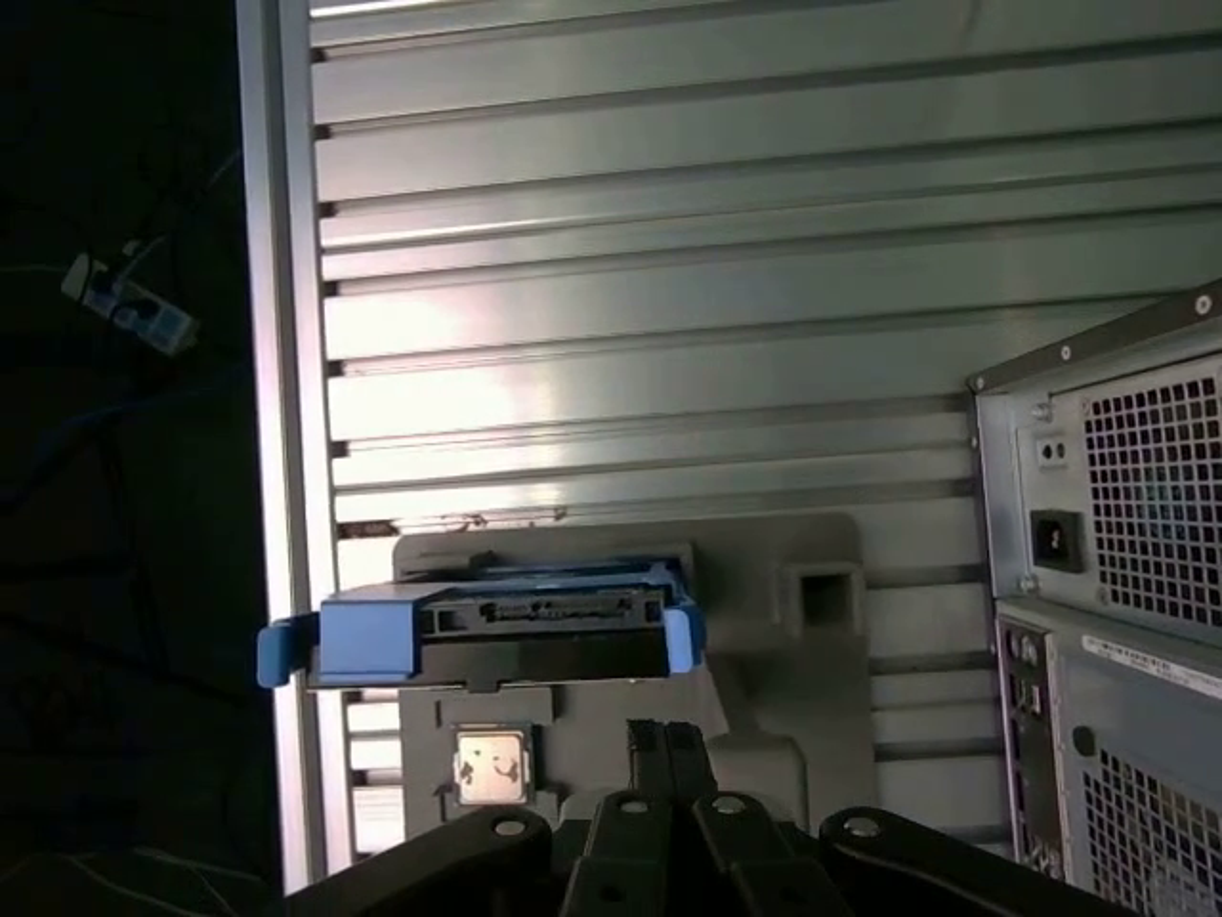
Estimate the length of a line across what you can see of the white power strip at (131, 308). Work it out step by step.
Physical span ≈ 24.1 cm
Endpoints: (69, 273), (192, 343)
Apparent span = √((192 − 69)² + (343 − 273)²) = 142 px
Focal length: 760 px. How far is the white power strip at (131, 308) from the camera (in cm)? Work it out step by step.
Depth = focal length × physical span ÷ apparent span = 760 × 24.1 ÷ 142 = 129.0 cm
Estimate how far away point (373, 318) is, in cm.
36.9
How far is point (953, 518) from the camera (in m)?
0.35
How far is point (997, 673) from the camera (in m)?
0.34
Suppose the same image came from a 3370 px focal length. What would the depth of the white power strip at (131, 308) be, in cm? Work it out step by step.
Depth = focal length × physical span ÷ apparent span = 3370 × 24.1 ÷ 142 = 572.0 cm
